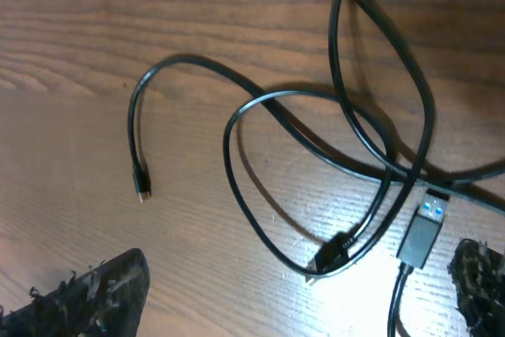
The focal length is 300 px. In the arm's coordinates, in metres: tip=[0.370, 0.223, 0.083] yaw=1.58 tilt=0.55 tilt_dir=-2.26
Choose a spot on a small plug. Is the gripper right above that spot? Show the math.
Small plug: at (139, 174)
Going straight down, the gripper lands at: (359, 215)
Error right in the image ~ -0.178 m
Error up in the image ~ 0.015 m
Image right, in the arm's axes = (cos(yaw), sin(yaw)) = (cos(1.58), sin(1.58)) = (-0.009, 1.000)
Image up, in the arm's axes = (-sin(yaw), cos(yaw)) = (-1.000, -0.009)
Move = error right * image right + error up * image up = -0.178 * (-0.009, 1.000) + 0.015 * (-1.000, -0.009) = (-0.013, -0.178) m
Goal = tip + move = (0.370, 0.223) + (-0.013, -0.178) = (0.357, 0.045) m
Distance to move = sqrt((-0.013)**2 + (-0.178)**2) = 0.178 m
Lined up (within 0.02 m)? 0.178 >= 0.02, so no
